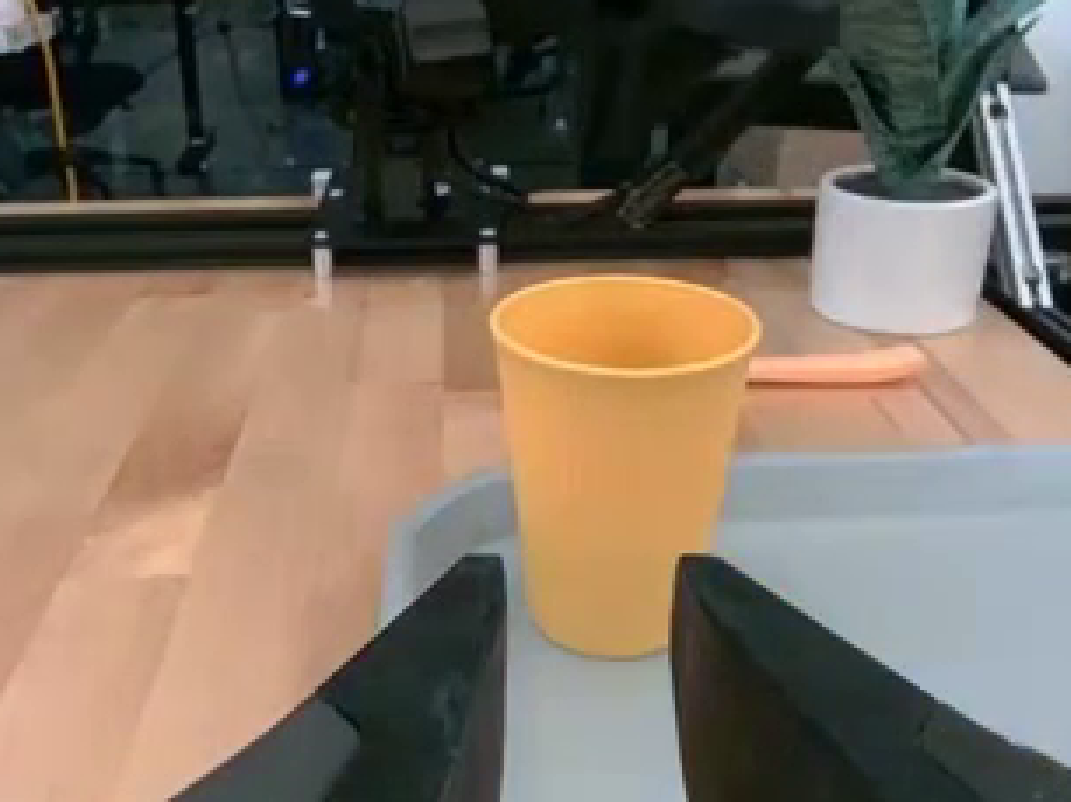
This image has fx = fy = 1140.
The physical width of the orange-yellow cup at (649, 337) comes out to 68 mm.
Along the camera's viewing axis, the orange-yellow cup at (649, 337) is 390 mm out.
A ruler laid along the orange-yellow cup at (649, 337) would read about 128 mm.
